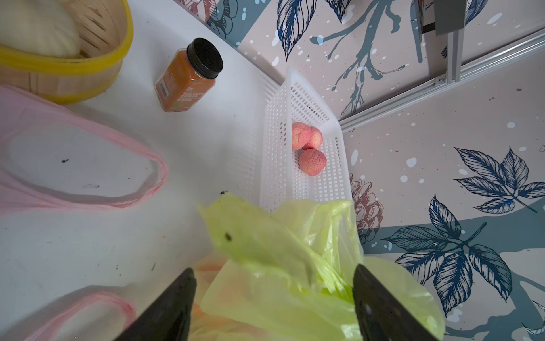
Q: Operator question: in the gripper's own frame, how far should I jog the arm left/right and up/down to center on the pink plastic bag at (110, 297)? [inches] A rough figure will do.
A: left 6 inches and down 4 inches
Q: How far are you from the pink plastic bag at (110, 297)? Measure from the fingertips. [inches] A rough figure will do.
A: 8 inches
